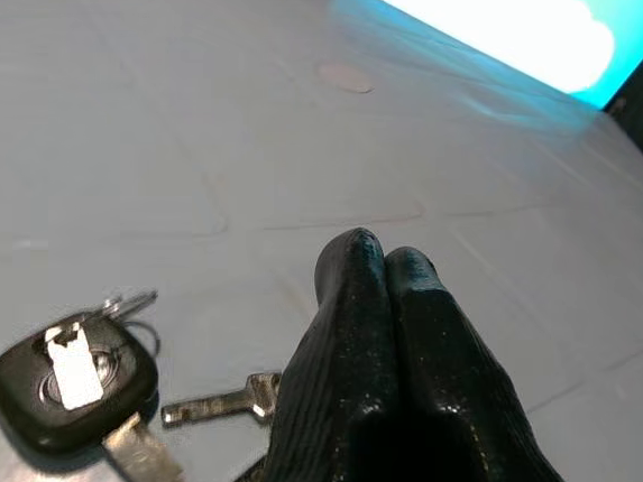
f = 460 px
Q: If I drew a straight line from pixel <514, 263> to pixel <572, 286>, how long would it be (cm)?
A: The distance is about 4.2 cm.
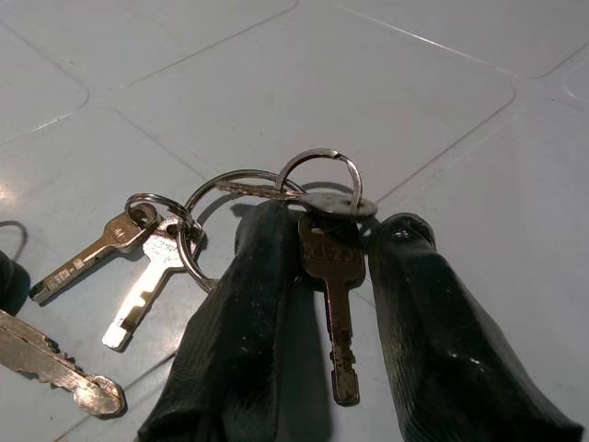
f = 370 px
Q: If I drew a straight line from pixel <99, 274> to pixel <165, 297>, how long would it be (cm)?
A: The distance is about 2.2 cm.
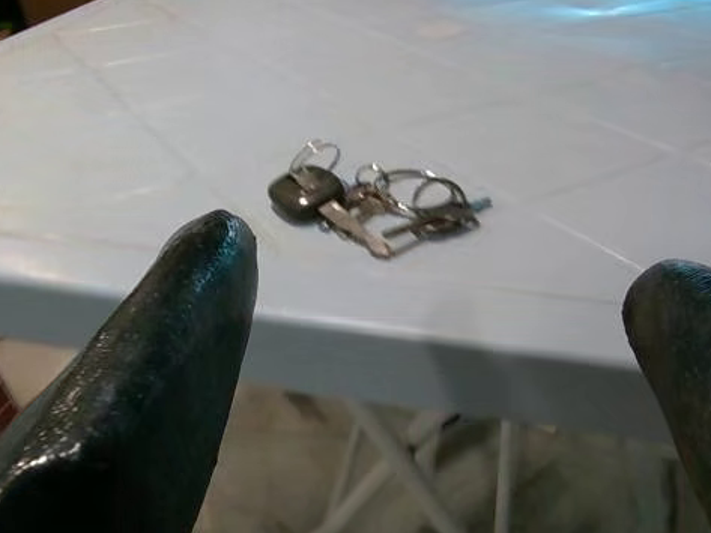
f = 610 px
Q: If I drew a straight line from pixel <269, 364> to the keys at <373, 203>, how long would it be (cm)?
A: The distance is about 9.8 cm.
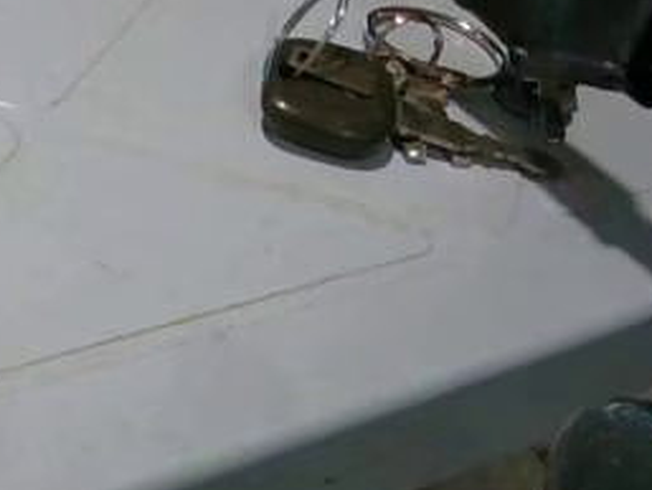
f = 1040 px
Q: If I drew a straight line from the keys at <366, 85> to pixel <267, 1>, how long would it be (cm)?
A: The distance is about 5.7 cm.
